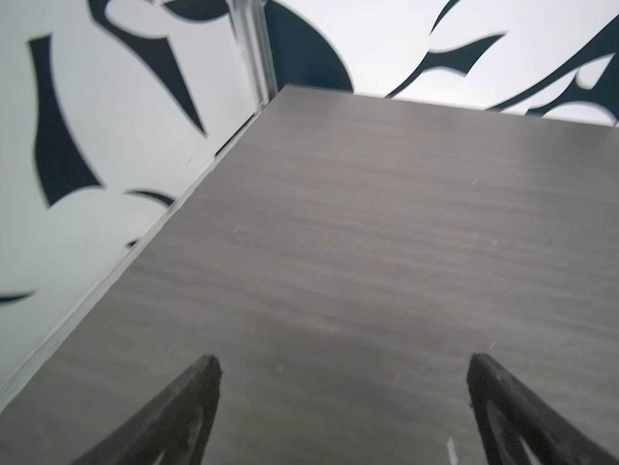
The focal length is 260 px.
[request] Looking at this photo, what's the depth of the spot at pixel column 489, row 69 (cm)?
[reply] ~32.7 cm
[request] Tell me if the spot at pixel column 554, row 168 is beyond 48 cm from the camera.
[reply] no
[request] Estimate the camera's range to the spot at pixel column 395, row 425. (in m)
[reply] ~0.139 m
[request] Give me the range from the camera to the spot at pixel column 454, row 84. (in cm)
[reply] ~35.5 cm
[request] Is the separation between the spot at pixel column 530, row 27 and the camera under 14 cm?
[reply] no
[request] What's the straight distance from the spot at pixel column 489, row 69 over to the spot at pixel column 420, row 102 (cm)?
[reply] ~10.1 cm
